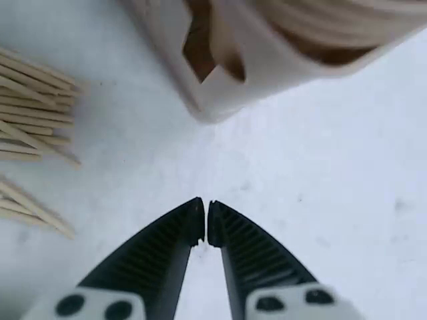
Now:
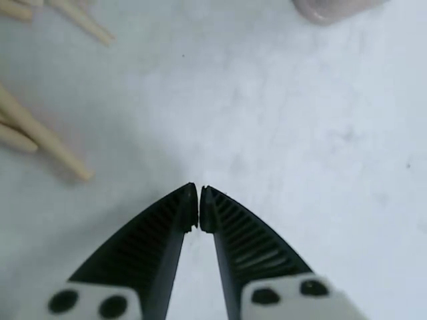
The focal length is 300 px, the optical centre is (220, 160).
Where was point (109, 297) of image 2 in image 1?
on the gripper
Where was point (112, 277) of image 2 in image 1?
on the gripper
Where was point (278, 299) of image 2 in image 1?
on the gripper
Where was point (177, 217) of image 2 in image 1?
on the gripper
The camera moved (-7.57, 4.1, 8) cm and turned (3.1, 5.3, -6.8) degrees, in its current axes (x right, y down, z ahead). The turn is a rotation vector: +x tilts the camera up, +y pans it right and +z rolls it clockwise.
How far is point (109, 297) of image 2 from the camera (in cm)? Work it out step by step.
Same point in image 1: it moves with the camera, so can't triangulate
Depth by eye ≈ 7.6 cm
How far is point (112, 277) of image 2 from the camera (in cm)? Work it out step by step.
Same point in image 1: it moves with the camera, so can't triangulate
Depth by eye ≈ 8.5 cm
